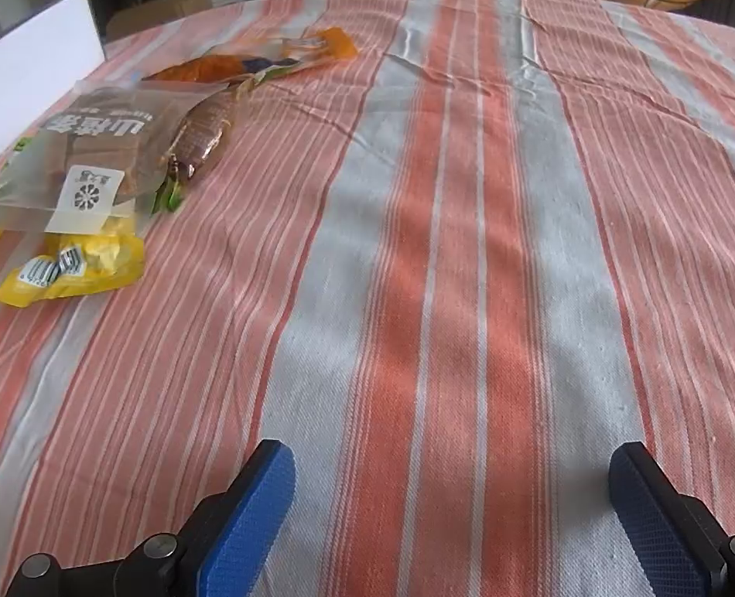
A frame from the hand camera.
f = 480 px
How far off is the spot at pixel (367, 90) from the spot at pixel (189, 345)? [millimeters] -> about 188 mm
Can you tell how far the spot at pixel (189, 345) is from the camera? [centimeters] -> about 16.0 cm
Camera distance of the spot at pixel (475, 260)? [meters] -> about 0.165 m
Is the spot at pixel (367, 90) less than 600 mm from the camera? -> yes
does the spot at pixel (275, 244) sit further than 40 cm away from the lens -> no
